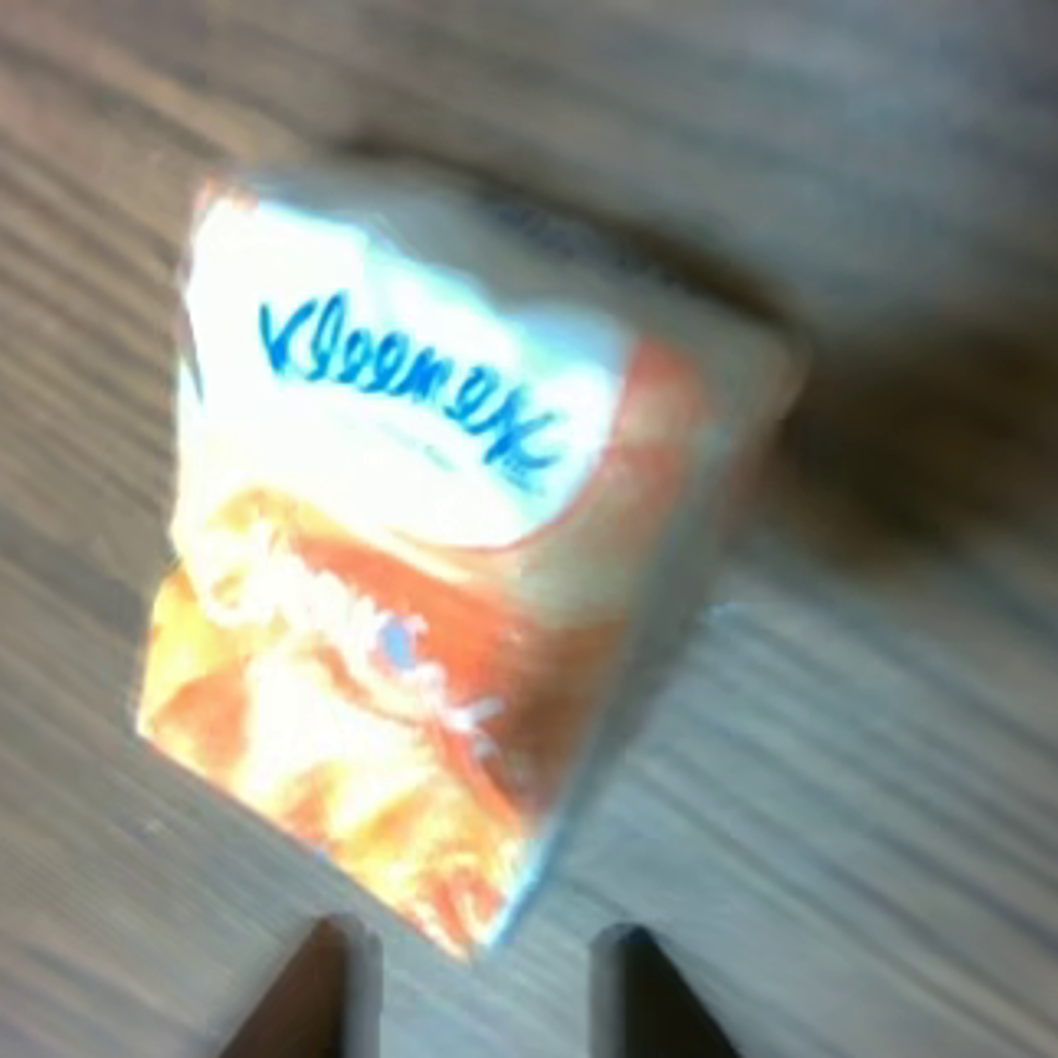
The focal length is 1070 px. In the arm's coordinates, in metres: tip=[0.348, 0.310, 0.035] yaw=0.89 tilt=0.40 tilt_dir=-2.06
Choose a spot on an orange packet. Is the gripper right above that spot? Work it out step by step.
Orange packet: pixel (479, 411)
Going straight down, the gripper lands at: (645, 721)
Offset right in the picture ≈ -0.007 m
Offset up in the picture ≈ 0.047 m
Picture right, in the arm's axes = (cos(yaw), sin(yaw)) = (cos(0.89), sin(0.89)) = (0.629, 0.777)
Picture up, in the arm's axes = (-sin(yaw), cos(yaw)) = (-0.777, 0.629)
Move = offset right × picture right + offset up × picture up = -0.007 × (0.629, 0.777) + 0.047 × (-0.777, 0.629) = (-0.041, 0.024) m
New position = tip + move = (0.348, 0.310) + (-0.041, 0.024) = (0.307, 0.334) m
Distance to move = √((-0.041)² + 0.024²) = 0.048 m
Lined up (within 0.02 m)? 0.048 ≥ 0.02, so no
